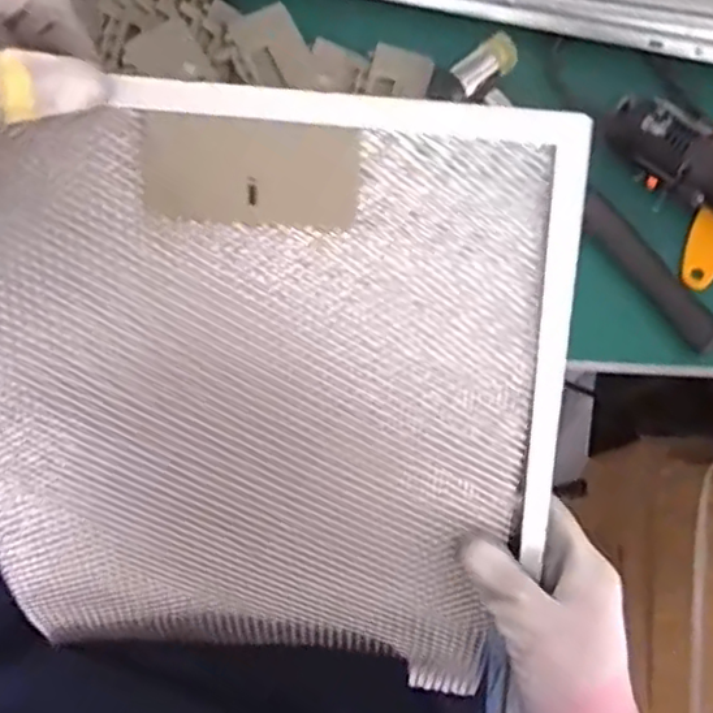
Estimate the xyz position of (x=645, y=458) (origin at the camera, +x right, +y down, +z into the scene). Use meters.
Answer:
(0.280, 0.099, 0.752)

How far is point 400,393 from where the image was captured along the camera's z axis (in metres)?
0.36

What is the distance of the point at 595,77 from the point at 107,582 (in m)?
0.44

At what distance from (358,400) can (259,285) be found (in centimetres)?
6.9

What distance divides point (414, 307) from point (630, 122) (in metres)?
0.24

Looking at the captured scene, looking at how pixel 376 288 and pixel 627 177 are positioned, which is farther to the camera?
pixel 627 177

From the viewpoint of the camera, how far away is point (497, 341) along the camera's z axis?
34.6 centimetres

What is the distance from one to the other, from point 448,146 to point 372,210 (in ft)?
0.13

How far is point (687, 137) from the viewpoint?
48.0 centimetres

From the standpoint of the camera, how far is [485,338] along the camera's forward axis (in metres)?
0.35

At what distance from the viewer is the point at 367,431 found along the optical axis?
37.2 centimetres

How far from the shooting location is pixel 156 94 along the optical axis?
1.046 feet

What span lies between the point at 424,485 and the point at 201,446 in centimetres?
11.0

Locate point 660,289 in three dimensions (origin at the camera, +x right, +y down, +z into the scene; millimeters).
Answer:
(194, -42, 500)

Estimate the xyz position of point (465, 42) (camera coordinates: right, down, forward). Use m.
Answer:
(0.073, -0.208, 0.533)

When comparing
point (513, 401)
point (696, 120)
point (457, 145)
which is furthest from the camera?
point (696, 120)

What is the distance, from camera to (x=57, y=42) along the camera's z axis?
1.066 feet

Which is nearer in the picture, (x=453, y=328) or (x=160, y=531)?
(x=453, y=328)

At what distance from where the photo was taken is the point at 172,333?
0.35 metres

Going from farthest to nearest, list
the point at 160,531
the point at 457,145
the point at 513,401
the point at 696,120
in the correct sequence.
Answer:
the point at 696,120 > the point at 160,531 > the point at 513,401 > the point at 457,145

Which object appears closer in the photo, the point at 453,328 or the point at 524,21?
the point at 453,328

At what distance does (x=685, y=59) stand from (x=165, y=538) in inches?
17.31

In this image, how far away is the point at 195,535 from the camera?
41.0 centimetres
